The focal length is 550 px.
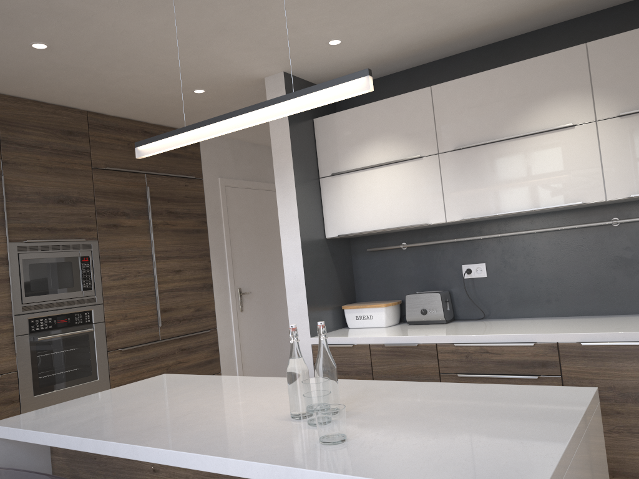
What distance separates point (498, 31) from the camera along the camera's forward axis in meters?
3.15

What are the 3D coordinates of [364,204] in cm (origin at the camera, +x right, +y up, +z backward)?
(28, 22, -345)

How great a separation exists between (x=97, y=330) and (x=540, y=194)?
2.87 metres

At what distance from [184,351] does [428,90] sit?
263cm

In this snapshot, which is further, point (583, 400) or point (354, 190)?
point (354, 190)

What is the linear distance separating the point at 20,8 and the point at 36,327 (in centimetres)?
186

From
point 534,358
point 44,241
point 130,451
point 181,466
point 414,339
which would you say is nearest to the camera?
point 181,466

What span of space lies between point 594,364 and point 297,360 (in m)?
1.61

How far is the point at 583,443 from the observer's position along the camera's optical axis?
4.31ft

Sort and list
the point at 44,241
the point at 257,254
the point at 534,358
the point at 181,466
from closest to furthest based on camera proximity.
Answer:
the point at 181,466, the point at 534,358, the point at 44,241, the point at 257,254

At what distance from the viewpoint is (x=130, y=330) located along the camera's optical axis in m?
3.88

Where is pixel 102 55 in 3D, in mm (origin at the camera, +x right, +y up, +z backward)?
(-1146, 972, -2917)

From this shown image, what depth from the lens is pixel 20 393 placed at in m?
3.21

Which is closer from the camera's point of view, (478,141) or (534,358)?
(534,358)

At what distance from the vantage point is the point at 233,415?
1697 mm

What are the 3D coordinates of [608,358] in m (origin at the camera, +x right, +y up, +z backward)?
(1.29, -0.53, -2.47)

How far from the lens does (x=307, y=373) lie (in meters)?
1.60

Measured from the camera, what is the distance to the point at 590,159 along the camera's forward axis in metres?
2.75

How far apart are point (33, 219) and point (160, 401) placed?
76.7 inches

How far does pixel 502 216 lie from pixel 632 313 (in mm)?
841

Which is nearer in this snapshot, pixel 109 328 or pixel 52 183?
pixel 52 183

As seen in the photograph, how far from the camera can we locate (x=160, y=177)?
4262 millimetres

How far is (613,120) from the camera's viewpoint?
269 cm
